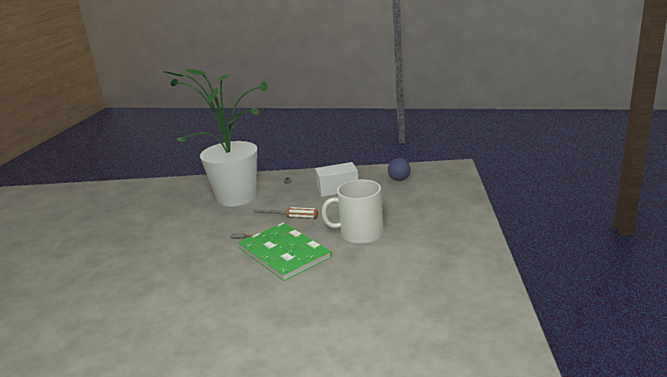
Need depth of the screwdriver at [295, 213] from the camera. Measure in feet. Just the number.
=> 4.4
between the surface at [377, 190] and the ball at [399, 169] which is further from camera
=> ball at [399, 169]
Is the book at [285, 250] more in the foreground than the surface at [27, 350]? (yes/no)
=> no
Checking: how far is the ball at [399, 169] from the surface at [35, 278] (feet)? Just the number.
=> 2.7
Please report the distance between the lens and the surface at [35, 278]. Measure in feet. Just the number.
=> 4.0
